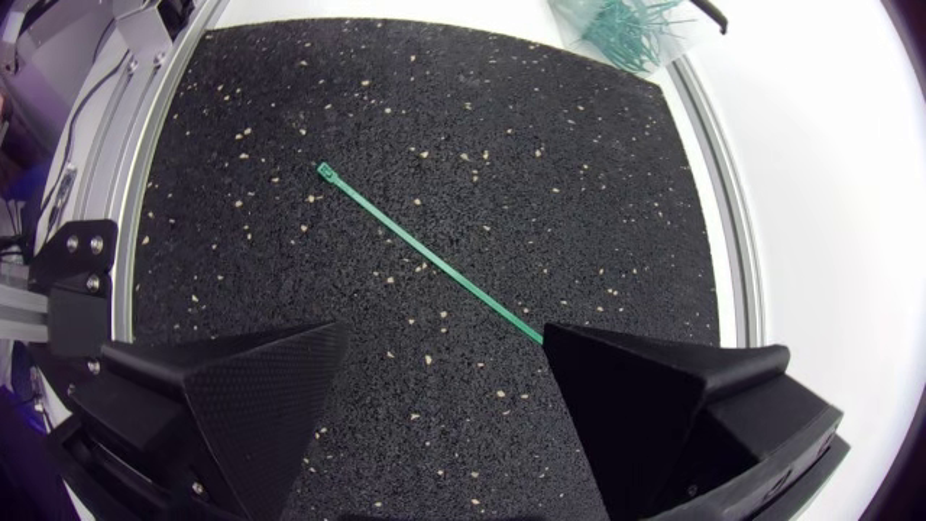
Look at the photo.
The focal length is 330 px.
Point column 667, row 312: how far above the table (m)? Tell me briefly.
Its height is 0.000 m.
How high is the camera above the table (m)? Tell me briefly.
It's 0.220 m up.
